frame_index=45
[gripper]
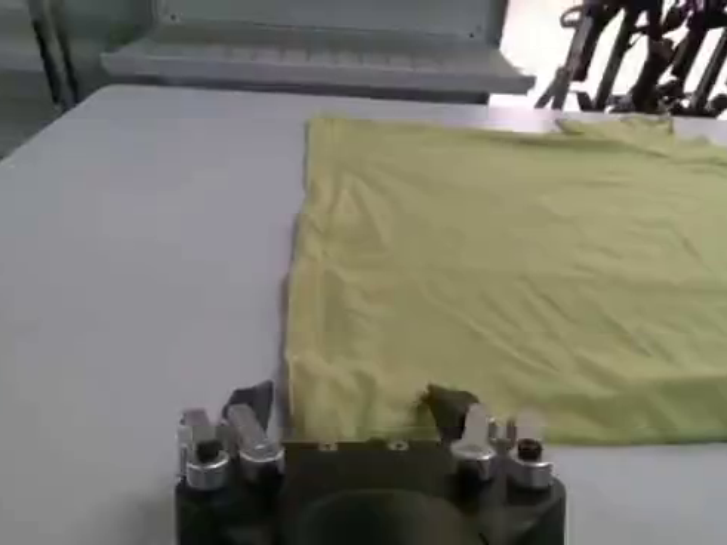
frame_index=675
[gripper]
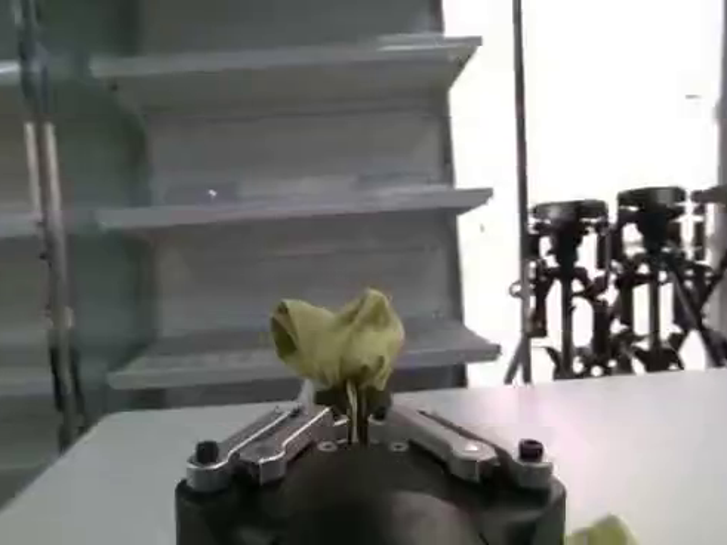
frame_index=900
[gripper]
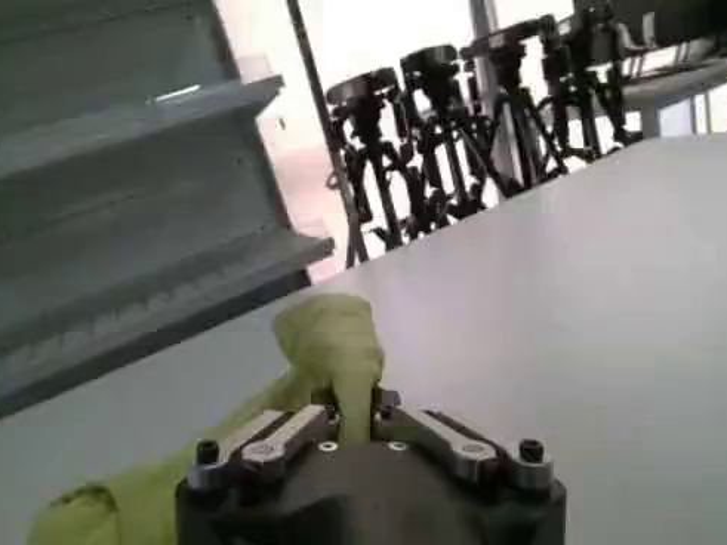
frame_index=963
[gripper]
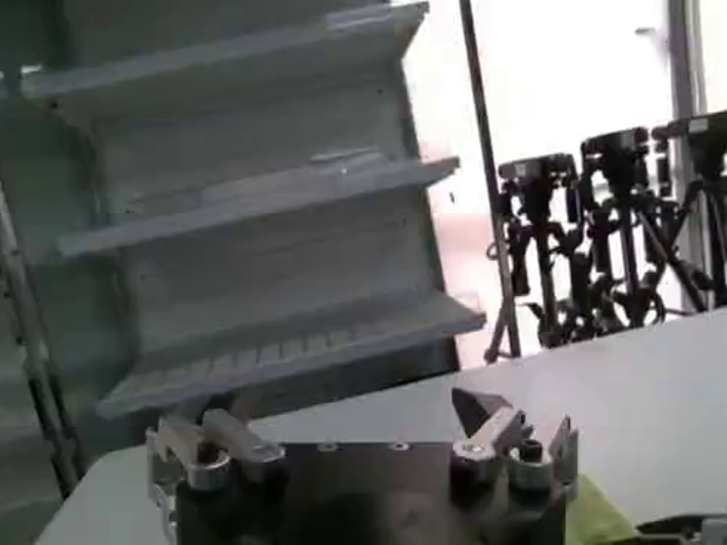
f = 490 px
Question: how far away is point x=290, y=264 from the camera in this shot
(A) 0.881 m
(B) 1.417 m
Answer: B

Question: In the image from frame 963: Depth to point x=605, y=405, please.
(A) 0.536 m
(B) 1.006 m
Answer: A

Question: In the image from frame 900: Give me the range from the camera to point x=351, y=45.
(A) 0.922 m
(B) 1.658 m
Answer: B

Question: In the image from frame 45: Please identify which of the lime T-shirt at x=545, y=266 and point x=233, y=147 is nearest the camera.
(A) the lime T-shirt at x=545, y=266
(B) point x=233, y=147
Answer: A

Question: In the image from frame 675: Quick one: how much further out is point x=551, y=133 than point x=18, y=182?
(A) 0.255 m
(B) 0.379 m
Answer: B

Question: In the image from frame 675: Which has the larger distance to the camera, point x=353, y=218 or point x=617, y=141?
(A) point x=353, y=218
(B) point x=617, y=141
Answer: B

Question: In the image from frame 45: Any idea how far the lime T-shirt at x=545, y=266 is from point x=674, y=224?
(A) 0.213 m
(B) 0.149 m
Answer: B

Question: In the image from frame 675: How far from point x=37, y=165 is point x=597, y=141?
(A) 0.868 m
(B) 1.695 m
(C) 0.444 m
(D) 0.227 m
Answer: B

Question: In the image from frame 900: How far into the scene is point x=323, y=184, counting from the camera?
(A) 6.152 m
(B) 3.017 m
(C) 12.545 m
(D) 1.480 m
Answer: D

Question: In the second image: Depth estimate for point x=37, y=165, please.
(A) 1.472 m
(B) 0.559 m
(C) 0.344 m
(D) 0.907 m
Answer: D

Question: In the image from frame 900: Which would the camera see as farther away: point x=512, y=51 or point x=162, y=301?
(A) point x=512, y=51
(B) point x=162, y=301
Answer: A

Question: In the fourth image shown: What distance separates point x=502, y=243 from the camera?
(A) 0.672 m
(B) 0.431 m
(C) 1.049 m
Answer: C

